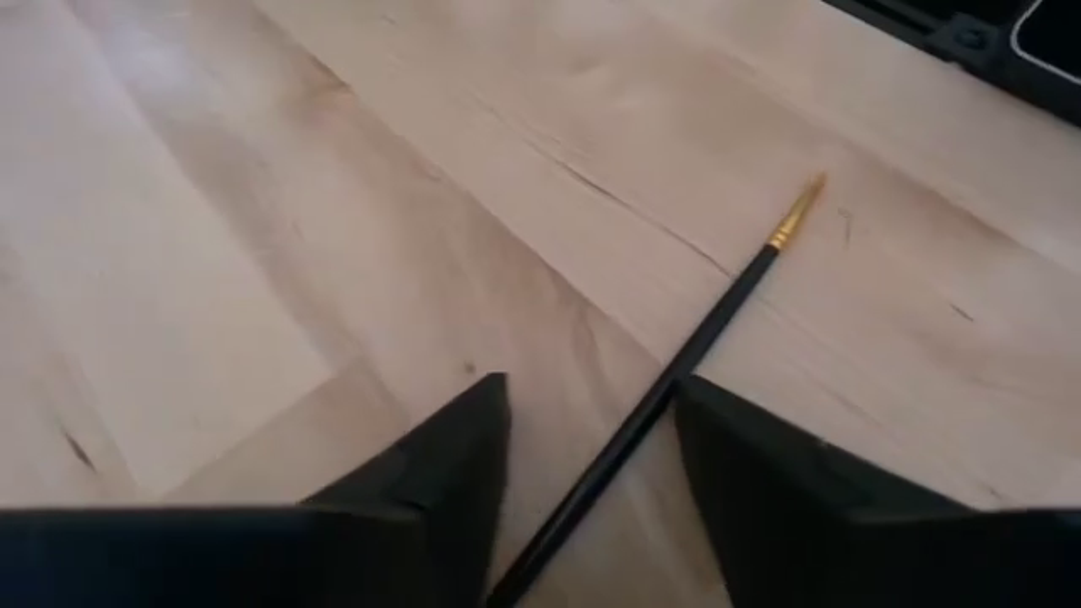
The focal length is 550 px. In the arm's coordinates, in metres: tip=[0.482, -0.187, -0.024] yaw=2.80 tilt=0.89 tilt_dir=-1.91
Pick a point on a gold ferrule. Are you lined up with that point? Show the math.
Gold ferrule: at (789, 225)
Where the gripper would land if it went straight down: (595, 404)
Gap right in the picture ≈ 0.038 m
Gap up in the picture ≈ 0.030 m
Picture right, in the arm's axes = (cos(yaw), sin(yaw)) = (cos(2.80), sin(2.80)) = (-0.942, 0.335)
Picture up, in the arm's axes = (-sin(yaw), cos(yaw)) = (-0.335, -0.942)
Move = gap right × picture right + gap up × picture up = 0.038 × (-0.942, 0.335) + 0.030 × (-0.335, -0.942) = (-0.046, -0.016) m
Goal = tip + move = (0.482, -0.187) + (-0.046, -0.016) = (0.436, -0.203) m
Length of the move = √((-0.046)² + (-0.016)²) = 0.049 m
Lined up (within 0.02 m)? 0.049 ≥ 0.02, so no
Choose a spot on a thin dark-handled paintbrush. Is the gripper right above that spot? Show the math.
Thin dark-handled paintbrush: at (632, 431)
Where the gripper would land if it went straight down: (595, 404)
Gap right in the picture ≈ 0.004 m
Gap up in the picture ≈ -0.011 m
Picture right, in the arm's axes = (cos(yaw), sin(yaw)) = (cos(2.80), sin(2.80)) = (-0.942, 0.335)
Picture up, in the arm's axes = (-sin(yaw), cos(yaw)) = (-0.335, -0.942)
Move = gap right × picture right + gap up × picture up = 0.004 × (-0.942, 0.335) + (-0.011) × (-0.335, -0.942) = (0.000, 0.012) m
Goal = tip + move = (0.482, -0.187) + (0.000, 0.012) = (0.482, -0.175) m
Length of the move = √(0.000² + 0.012²) = 0.012 m
Lined up (within 0.02 m)? 0.012 < 0.02, so yes
